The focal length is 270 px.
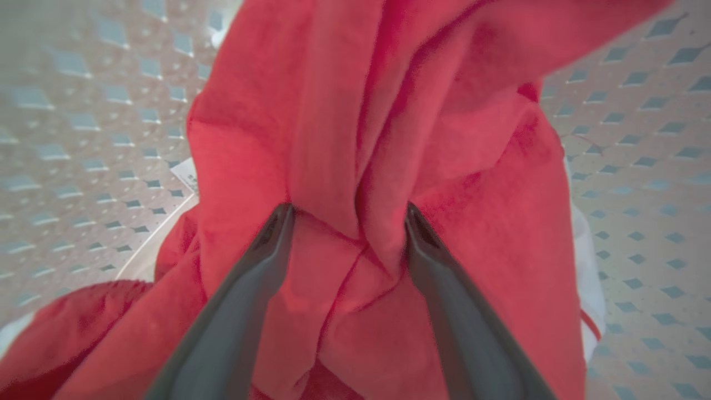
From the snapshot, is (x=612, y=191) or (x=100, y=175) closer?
(x=100, y=175)

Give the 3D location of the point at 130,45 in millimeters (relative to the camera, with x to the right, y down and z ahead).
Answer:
(-64, -42, 74)

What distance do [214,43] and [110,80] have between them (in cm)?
3.5

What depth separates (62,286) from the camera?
11.3 centimetres

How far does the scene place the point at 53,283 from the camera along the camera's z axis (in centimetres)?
10.7

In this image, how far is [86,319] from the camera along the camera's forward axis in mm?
92

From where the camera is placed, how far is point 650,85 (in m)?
0.09

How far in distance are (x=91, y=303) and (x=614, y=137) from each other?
21.7cm

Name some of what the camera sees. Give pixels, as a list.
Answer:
- clothing (344, 110)

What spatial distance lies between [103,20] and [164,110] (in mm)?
39

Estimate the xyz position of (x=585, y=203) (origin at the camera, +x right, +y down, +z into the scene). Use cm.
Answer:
(11.7, 0.6, 13.5)

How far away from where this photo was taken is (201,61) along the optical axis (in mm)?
98

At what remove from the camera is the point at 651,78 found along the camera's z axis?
89 mm

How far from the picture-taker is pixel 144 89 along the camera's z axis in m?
0.09

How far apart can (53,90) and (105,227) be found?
7.3 centimetres

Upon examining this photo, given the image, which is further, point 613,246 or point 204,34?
point 613,246

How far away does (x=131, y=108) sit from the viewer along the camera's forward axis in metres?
0.09

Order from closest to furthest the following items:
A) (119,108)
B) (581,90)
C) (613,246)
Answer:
(119,108) → (581,90) → (613,246)
